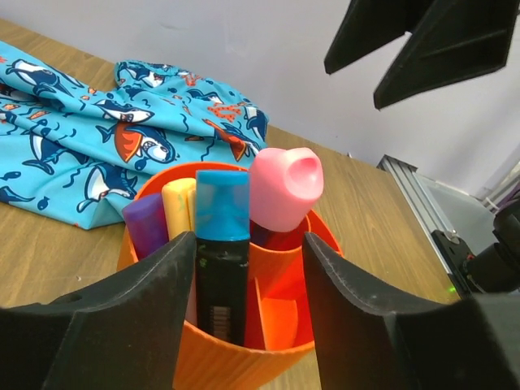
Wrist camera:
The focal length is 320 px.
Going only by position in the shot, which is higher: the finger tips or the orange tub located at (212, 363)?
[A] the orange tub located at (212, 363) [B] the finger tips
B
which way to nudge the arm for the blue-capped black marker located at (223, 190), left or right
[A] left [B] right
A
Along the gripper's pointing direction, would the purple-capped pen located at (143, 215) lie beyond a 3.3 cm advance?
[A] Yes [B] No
B
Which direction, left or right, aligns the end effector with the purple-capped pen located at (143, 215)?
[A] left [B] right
A
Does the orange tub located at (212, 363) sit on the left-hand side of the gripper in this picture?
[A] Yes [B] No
A
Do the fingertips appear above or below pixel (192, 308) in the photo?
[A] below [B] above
B
